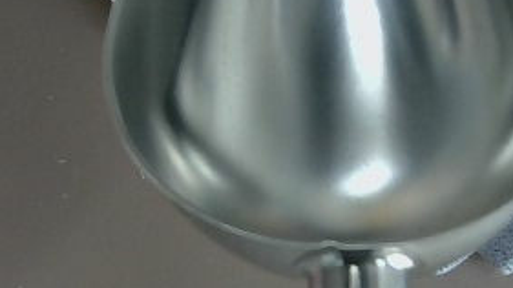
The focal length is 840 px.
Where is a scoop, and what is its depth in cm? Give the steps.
Location: (353, 42)
Edges: (111, 103), (503, 225)
Span in pixels = √((503 - 111)² + (225 - 103)²) = 411 px
True span ≈ 6.1 cm
Distance from the camera = focal length × true span / span in pixels = 840 × 6.1 / 411 = 12.5 cm
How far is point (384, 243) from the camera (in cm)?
11.2
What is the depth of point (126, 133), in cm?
12.6
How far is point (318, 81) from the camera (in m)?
0.12
